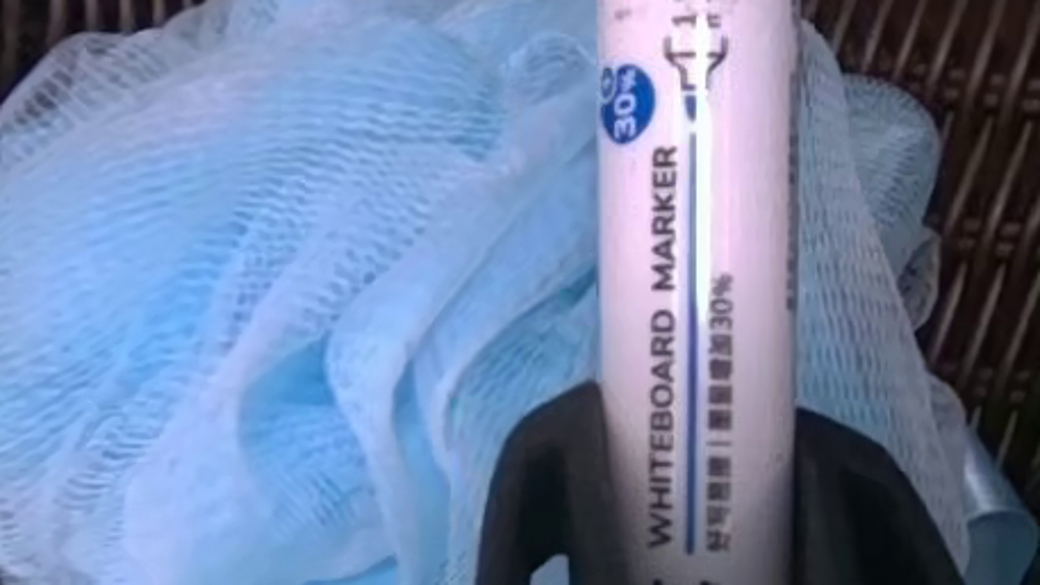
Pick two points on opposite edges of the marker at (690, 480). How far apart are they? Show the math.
Actual size ≈ 1.5 cm
Edges: (616, 480), (791, 482)
Size in the image = √((791 - 616)² + (482 - 480)²) = 175 px
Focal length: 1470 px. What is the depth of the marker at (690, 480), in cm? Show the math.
Depth = focal length · actual size / size in the image = 1470 · 1.5 / 175 = 12.6 cm
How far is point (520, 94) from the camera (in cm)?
15.8
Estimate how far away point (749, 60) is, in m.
0.12
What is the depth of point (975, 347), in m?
0.23
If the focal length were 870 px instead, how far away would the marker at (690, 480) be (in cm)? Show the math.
Depth = focal length · actual size / size in the image = 870 · 1.5 / 175 = 7.5 cm
